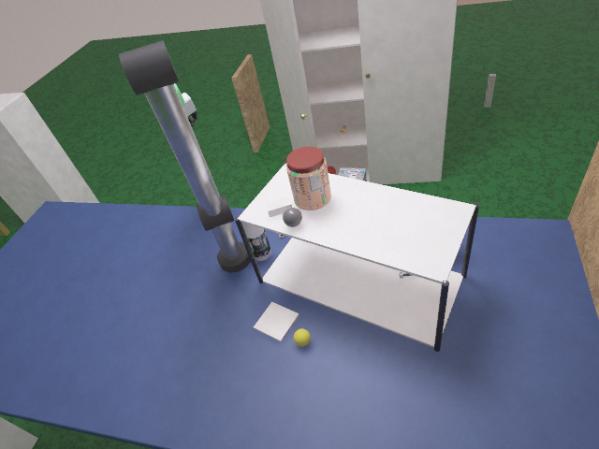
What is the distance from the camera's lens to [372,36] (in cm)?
204.6

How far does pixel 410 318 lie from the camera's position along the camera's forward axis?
38.05 inches

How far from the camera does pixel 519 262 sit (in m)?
1.032

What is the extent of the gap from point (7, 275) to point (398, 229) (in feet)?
4.067

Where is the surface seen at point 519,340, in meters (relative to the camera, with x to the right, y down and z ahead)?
(0.476, 0.250, 0.894)

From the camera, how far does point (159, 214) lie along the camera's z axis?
1.408 m

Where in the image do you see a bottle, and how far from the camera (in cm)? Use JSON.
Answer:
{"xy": [257, 241], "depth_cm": 112.7}

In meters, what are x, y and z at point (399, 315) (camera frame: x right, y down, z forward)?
(0.235, 0.215, 0.977)

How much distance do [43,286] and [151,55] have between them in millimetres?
911

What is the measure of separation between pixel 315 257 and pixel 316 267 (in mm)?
37

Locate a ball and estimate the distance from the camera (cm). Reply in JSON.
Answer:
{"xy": [292, 217], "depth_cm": 87.8}

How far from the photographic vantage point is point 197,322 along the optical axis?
1.070 m

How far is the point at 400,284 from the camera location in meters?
1.037

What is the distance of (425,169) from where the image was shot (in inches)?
101.87

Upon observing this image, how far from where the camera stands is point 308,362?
0.940 metres

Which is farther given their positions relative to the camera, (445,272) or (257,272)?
(257,272)

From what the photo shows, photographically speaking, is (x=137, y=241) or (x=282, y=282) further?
(x=137, y=241)

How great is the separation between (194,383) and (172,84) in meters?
0.650

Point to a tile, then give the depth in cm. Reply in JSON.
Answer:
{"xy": [276, 322], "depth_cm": 101.7}

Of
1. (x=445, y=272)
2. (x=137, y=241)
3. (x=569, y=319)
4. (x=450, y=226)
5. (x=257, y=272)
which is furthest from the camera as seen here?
(x=137, y=241)
